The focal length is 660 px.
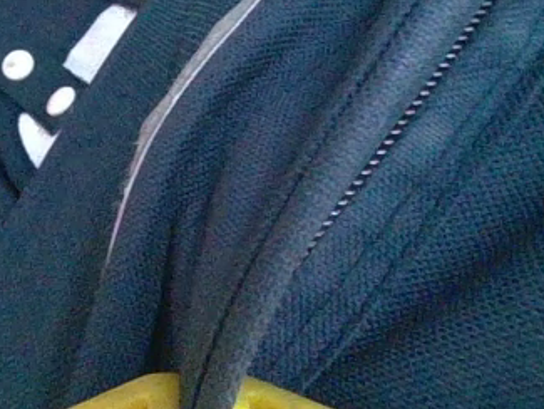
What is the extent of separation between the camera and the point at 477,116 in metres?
0.11

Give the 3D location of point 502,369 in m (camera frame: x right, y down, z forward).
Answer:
(0.032, 0.023, 0.100)

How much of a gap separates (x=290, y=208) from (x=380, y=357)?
0.04 metres

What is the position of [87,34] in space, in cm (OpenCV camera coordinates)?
(-7.8, -7.2, 27.1)

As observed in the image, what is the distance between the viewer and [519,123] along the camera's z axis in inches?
4.56

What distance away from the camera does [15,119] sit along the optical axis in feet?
0.87

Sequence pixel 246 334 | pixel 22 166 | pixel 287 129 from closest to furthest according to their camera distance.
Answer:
pixel 246 334, pixel 287 129, pixel 22 166

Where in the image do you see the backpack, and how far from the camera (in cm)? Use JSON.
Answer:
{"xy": [395, 186], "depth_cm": 10.3}

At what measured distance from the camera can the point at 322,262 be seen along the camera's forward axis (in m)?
0.10

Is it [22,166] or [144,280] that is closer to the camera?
[144,280]

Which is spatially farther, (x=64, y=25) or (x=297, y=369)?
(x=64, y=25)

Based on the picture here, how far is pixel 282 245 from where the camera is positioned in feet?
0.26

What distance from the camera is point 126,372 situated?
0.10 m

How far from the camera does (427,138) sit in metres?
0.10

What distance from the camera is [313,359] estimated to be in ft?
0.34

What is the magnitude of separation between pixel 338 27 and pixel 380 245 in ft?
0.12

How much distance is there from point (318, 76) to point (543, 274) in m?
0.04

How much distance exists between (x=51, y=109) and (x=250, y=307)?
0.676ft
